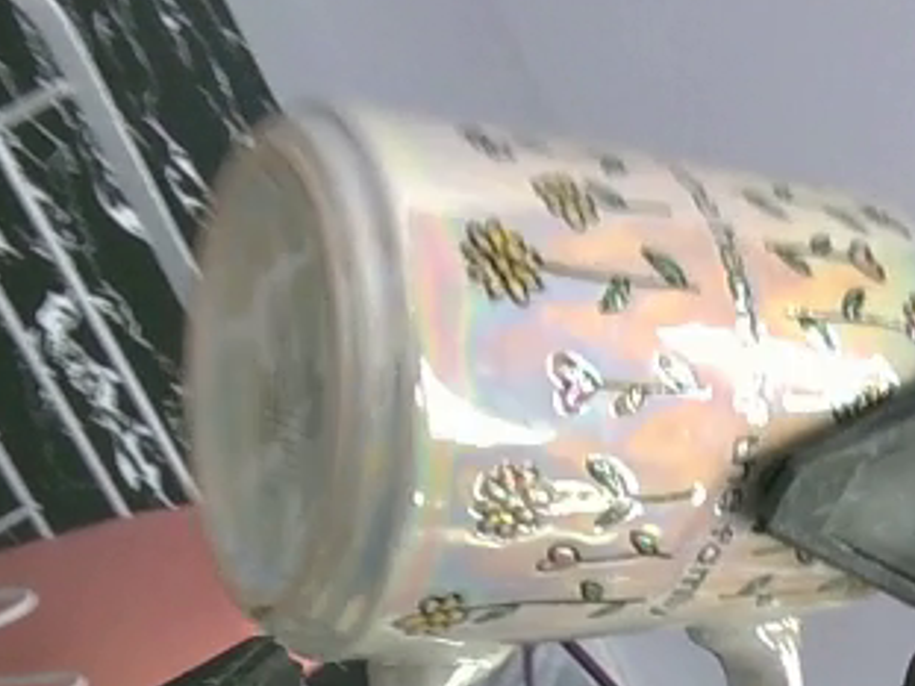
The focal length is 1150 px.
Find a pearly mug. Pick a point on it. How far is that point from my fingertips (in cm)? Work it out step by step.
Where the fingertips would meet: pixel (607, 661), depth ≈ 14.9 cm
Pearly mug: pixel (495, 366), depth ≈ 15.6 cm
Forward = object depth − fingertip depth = 15.6 − 14.9 = 0.7 cm
Right of the fingertips ≈ -1.5 cm
Down from the fingertips ≈ -3.9 cm
Total distance = √(forward² + right² + down²) = √(0.7² + (-1.5)² + (-3.9)²) = 4.2 cm
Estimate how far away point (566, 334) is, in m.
0.162
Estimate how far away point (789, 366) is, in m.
0.185
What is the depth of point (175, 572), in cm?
32.5
